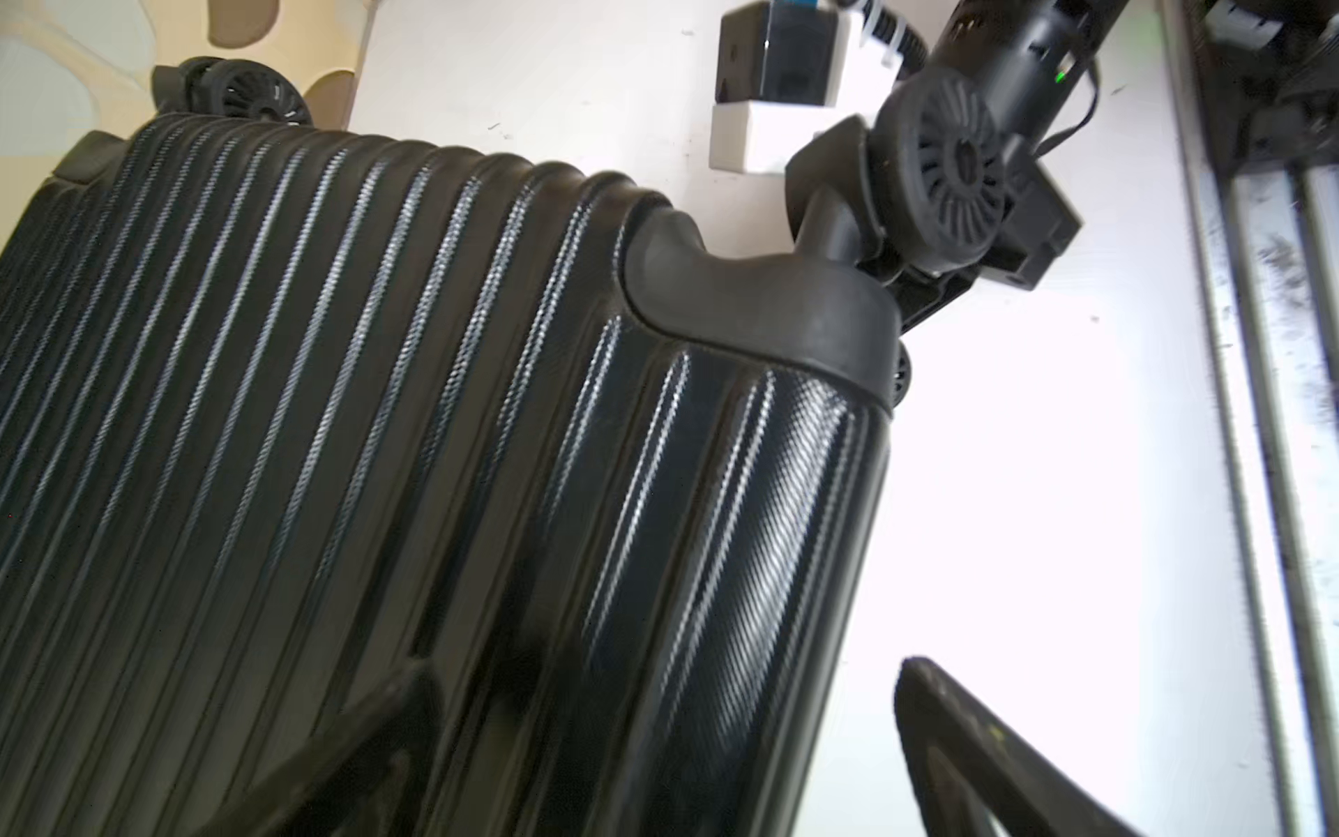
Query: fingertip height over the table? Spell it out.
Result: Twenty-one centimetres
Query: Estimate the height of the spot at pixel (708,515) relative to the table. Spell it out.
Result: Twenty-one centimetres
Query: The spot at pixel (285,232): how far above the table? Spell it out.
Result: Twenty-one centimetres
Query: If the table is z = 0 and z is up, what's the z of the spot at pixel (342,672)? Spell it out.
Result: Twenty-one centimetres
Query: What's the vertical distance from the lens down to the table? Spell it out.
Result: Thirty-one centimetres
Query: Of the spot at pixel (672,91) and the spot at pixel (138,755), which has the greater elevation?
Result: The spot at pixel (138,755)
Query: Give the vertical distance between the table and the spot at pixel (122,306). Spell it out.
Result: Twenty-two centimetres
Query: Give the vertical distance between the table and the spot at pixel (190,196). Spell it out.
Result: Twenty-two centimetres
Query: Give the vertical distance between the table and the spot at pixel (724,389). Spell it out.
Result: Twenty-one centimetres
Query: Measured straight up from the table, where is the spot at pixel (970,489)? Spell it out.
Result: Zero centimetres
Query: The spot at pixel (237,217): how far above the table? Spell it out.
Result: Twenty-two centimetres
